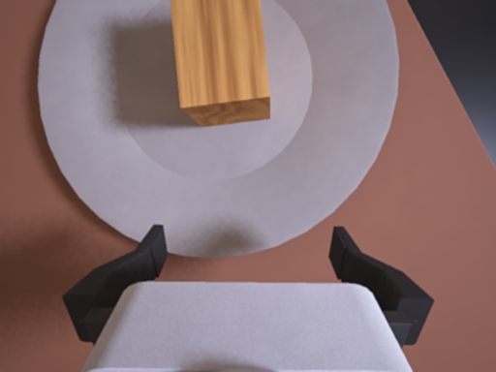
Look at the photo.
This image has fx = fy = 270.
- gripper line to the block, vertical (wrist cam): Up 9 centimetres.
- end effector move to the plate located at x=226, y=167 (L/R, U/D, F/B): Left 2 centimetres, up 2 centimetres, forward 6 centimetres.
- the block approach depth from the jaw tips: 5 centimetres.
